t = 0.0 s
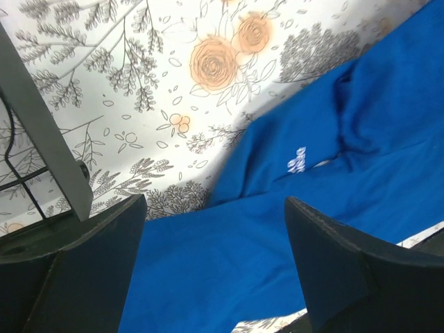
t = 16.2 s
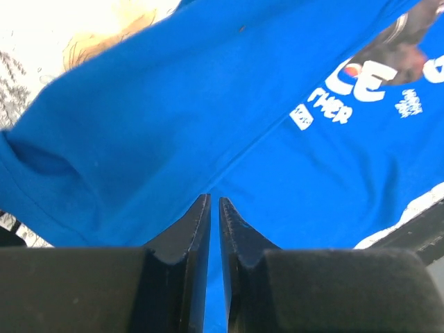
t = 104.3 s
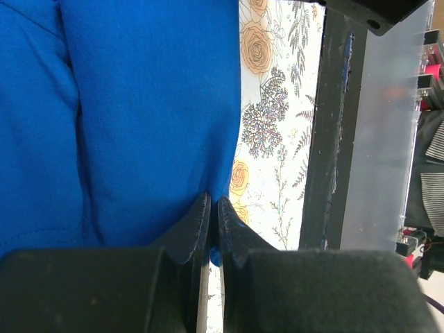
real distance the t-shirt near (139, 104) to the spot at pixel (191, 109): 25 mm
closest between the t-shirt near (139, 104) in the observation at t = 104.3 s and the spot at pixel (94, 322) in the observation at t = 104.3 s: The spot at pixel (94, 322) in the observation at t = 104.3 s
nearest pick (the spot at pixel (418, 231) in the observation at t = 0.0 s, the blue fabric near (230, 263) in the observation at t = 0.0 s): The blue fabric near (230, 263) in the observation at t = 0.0 s
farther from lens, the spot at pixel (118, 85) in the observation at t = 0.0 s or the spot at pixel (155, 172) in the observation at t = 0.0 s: The spot at pixel (155, 172) in the observation at t = 0.0 s
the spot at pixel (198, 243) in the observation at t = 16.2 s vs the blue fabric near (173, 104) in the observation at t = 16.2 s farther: The blue fabric near (173, 104) in the observation at t = 16.2 s
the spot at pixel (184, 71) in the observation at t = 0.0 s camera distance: 204 mm
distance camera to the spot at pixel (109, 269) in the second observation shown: 32 mm
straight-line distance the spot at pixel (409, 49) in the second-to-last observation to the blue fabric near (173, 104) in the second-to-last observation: 193 mm
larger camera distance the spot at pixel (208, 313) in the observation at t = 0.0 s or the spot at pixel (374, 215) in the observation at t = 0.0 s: The spot at pixel (374, 215) in the observation at t = 0.0 s
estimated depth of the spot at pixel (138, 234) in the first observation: 139 mm
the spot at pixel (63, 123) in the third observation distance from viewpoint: 119 mm
